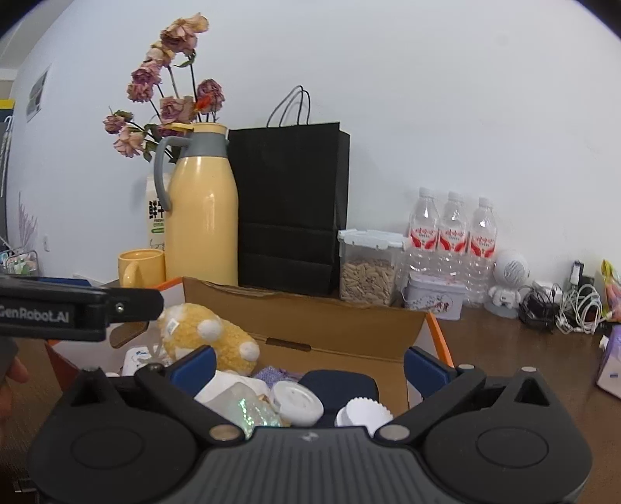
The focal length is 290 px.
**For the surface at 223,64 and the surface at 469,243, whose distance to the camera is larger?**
the surface at 223,64

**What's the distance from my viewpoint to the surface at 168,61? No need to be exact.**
approximately 44cm

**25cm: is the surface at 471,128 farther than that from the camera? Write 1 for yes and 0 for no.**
1

